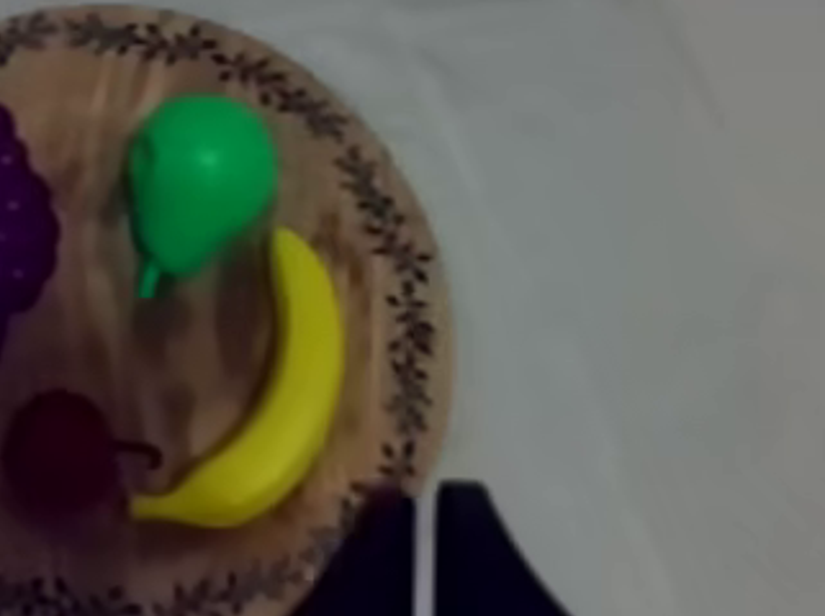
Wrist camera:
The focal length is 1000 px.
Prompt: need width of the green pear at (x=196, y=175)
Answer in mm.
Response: 63

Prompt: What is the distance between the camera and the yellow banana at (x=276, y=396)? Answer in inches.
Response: 16.2

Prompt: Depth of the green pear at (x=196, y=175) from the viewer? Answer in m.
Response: 0.406

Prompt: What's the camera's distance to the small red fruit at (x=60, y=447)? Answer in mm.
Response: 356

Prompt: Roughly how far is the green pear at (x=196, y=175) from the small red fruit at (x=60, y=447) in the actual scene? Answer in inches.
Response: 5.0

